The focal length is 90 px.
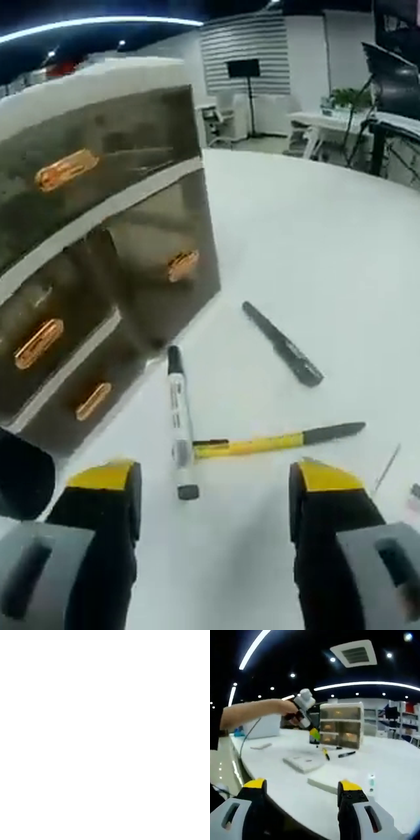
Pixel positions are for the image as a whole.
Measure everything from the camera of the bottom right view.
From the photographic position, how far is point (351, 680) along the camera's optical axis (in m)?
3.095

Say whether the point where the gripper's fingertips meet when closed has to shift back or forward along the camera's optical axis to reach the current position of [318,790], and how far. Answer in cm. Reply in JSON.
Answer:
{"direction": "forward", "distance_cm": 3.0}

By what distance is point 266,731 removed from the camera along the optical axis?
0.780m

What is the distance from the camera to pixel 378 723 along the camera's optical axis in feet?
13.195

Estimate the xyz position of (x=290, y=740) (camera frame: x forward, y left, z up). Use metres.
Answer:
(0.647, 0.177, -0.042)

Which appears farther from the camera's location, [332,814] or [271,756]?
[271,756]

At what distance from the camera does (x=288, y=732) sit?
4.124ft

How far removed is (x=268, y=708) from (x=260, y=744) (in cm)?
26.8

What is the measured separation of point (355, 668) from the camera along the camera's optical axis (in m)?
2.314

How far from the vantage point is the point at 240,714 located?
0.798 ft

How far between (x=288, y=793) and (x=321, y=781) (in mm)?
68

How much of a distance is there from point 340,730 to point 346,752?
0.118 m

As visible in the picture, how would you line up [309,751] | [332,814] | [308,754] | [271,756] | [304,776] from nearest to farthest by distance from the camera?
[332,814] → [304,776] → [271,756] → [308,754] → [309,751]

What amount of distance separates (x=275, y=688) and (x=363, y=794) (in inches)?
192.78

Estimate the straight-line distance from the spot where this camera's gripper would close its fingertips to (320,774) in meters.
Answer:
0.075

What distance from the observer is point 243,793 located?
5.6cm

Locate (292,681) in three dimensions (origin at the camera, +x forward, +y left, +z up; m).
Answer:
(3.523, 0.923, 2.361)

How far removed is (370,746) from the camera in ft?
1.658

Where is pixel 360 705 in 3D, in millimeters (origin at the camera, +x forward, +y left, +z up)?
(393, -223, 144)

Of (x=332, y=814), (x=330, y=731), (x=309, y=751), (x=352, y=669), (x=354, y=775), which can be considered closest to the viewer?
(x=332, y=814)

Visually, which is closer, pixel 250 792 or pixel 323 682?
pixel 250 792

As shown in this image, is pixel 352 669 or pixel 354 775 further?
pixel 352 669

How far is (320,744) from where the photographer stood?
52.7 centimetres

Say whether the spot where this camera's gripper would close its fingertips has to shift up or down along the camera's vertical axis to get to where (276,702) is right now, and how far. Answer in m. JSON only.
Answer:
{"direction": "up", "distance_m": 0.182}

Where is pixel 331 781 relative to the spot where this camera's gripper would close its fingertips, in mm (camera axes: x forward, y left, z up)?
(38, -39, -31)

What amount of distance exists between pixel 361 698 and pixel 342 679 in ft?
7.185

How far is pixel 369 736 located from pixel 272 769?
3.423 ft
